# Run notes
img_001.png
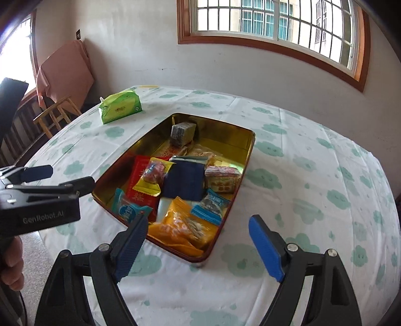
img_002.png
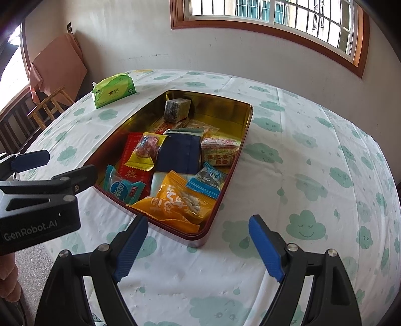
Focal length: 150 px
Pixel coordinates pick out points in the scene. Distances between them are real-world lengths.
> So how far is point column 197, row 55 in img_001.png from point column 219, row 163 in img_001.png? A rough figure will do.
Measured in 3D, the distance from point column 197, row 55 in img_001.png to point column 219, row 163 in img_001.png is 46 in.
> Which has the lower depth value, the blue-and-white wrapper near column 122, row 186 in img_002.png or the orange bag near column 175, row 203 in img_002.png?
Between the blue-and-white wrapper near column 122, row 186 in img_002.png and the orange bag near column 175, row 203 in img_002.png, the lens is nearest to the orange bag.
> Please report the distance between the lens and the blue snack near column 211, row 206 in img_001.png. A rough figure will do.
From the lens, the blue snack near column 211, row 206 in img_001.png is about 7 in away.
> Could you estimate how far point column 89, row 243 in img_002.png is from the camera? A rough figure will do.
The depth of point column 89, row 243 in img_002.png is 6 in.
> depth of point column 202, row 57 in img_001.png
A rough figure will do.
The camera sees point column 202, row 57 in img_001.png at a depth of 38 in.
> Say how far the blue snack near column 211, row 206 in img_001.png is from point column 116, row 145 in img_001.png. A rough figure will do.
Straight-line distance, the blue snack near column 211, row 206 in img_001.png to point column 116, row 145 in img_001.png: 10 in.
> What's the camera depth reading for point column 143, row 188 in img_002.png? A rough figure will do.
From the lens, point column 143, row 188 in img_002.png is about 7 in away.
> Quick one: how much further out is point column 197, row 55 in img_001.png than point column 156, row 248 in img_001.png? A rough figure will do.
The depth gap between point column 156, row 248 in img_001.png and the farther point column 197, row 55 in img_001.png is 32 in.
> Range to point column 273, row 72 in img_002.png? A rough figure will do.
The camera sees point column 273, row 72 in img_002.png at a depth of 33 in.
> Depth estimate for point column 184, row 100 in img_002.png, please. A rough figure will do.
The range from the camera to point column 184, row 100 in img_002.png is 10 in.
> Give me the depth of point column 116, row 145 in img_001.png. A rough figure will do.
Point column 116, row 145 in img_001.png lies at roughly 13 in from the camera.
